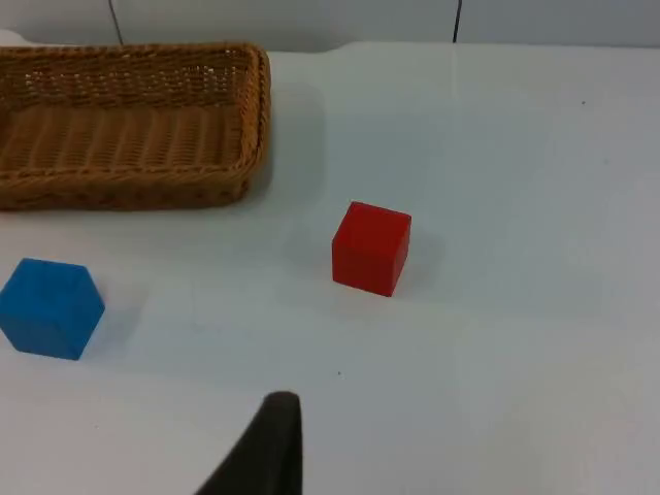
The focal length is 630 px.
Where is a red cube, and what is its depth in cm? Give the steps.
Position in the image: (371, 248)
Opposite edges: (359, 289), (380, 208)
Size in pixels = √((380 - 359)² + (289 - 208)²) = 84 px
Actual size ≈ 6.5 cm
Depth = focal length × actual size / size in pixels = 630 × 6.5 / 84 = 48.8 cm
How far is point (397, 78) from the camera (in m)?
0.684
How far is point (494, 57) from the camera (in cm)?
70.9
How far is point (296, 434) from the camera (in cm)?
9.8
